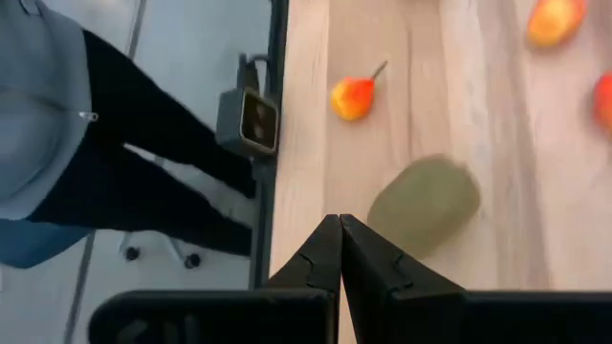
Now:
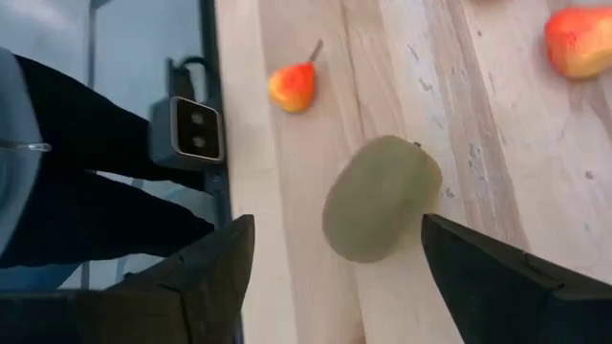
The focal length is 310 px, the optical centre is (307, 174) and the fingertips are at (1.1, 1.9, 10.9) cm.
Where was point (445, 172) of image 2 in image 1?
[483, 196]
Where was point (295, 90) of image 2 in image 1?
[356, 102]
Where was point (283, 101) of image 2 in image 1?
[342, 110]
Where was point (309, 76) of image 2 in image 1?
[369, 92]
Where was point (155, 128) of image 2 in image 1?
[222, 114]
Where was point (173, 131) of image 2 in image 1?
[242, 119]
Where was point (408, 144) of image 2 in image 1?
[456, 168]
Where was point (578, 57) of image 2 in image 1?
out of view
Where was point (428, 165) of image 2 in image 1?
[471, 189]
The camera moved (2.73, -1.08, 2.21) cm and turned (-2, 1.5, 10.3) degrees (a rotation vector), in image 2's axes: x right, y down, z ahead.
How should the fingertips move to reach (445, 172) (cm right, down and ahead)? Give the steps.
Match in image 1: (483, 196)
Lens distortion: small
Corrected for the turn = (483, 196) rotated by (2, -1.5, -10.3) degrees = (473, 154)
Parallax in x = 473 - 445 = 28 px
Pixels from centre = 473 - 307 = 166 px
Depth = (focal length * move right - pixels from centre * move ahead) / parallax = (310 * 2.73 - 166 * 2.21) / 28 = (846.3 - 366.86) / 28 = 479.44 / 28 = 17.1 cm
Right of the camera = (x - centre x) * depth / focal length = (445 - 307) * 17.1 / 310 = 7.6 cm
Down from the camera = (y - centre y) * depth / focal length = (172 - 174) * 17.1 / 310 = -0.1 cm
Offset = (right, down, depth) - fingertips = (7.6, -0.1, 17.1) - (1.1, 1.9, 10.9) = (6.5, -2.0, 6.2) cm
Between the fingers? no
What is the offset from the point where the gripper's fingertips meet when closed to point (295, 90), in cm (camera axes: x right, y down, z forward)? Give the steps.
Match in image 1: (356, 102)
Lens distortion: small
Corrected for the turn = (356, 102) rotated by (2, -1.5, -10.3) degrees = (333, 84)
Parallax in x = 333 - 295 = 38 px
Pixels from centre = 333 - 307 = 26 px
Depth = (focal length * move right - pixels from centre * move ahead) / parallax = (310 * 2.73 - 26 * 2.21) / 38 = (846.3 - 57.46) / 38 = 788.84 / 38 = 20.8 cm
Right of the camera = (x - centre x) * depth / focal length = (295 - 307) * 20.8 / 310 = -0.8 cm
Down from the camera = (y - centre y) * depth / focal length = (90 - 174) * 20.8 / 310 = -5.6 cm
Offset = (right, down, depth) - fingertips = (-0.8, -5.6, 20.8) - (1.1, 1.9, 10.9) = (-1.9, -7.5, 9.9) cm
Between the fingers? no
